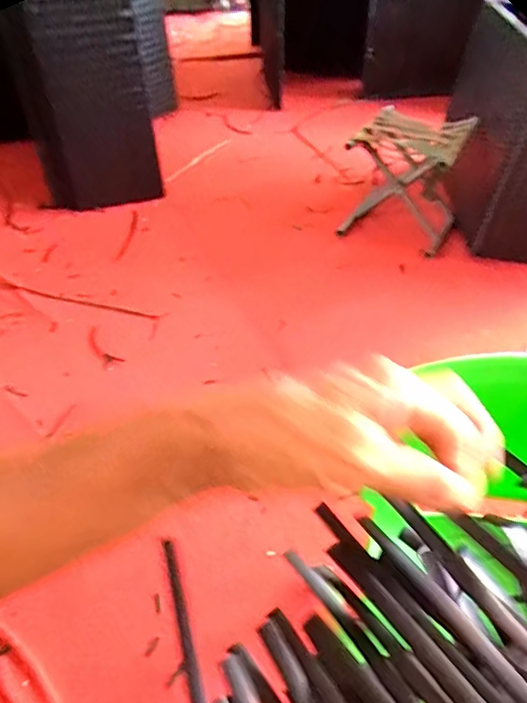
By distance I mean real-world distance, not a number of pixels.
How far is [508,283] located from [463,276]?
11.9 cm

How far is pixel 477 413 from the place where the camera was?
0.272m

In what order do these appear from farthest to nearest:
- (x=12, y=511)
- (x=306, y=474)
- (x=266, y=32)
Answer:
(x=266, y=32), (x=12, y=511), (x=306, y=474)

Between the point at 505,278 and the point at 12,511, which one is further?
the point at 505,278

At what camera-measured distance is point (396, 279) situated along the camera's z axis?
162.0cm

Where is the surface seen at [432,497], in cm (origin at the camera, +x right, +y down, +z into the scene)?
(7.0, 6.1, 23.4)

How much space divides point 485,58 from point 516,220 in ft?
1.727

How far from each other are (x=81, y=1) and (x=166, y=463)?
190.3 cm

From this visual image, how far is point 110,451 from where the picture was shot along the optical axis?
0.252 m

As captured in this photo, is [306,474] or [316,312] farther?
[316,312]

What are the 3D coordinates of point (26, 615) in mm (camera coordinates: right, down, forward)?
(-372, 415, 876)

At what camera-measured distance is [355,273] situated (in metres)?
1.649

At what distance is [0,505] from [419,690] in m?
0.197

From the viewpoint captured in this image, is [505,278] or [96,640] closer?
[96,640]

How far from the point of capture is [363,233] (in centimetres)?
168.9

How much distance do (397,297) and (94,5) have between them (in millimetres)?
1238

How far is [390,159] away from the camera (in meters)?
1.706

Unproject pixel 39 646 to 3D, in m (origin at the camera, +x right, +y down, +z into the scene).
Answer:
(-0.357, 0.470, 0.890)

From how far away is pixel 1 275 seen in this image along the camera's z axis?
69.97 inches

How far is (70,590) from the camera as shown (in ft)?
2.932

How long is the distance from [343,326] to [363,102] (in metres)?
1.423

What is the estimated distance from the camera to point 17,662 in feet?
2.721

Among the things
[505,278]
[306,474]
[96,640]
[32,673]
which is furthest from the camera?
[505,278]
